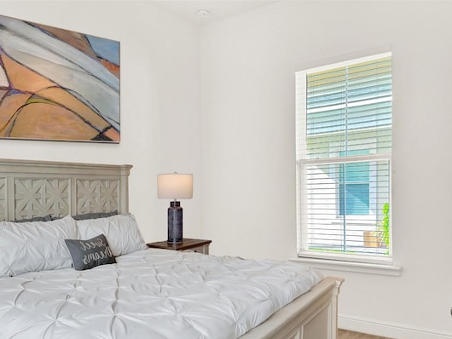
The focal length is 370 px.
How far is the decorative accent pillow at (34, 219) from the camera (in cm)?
268.9
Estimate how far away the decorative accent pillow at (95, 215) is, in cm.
296.5
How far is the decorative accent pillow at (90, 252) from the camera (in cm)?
236.1
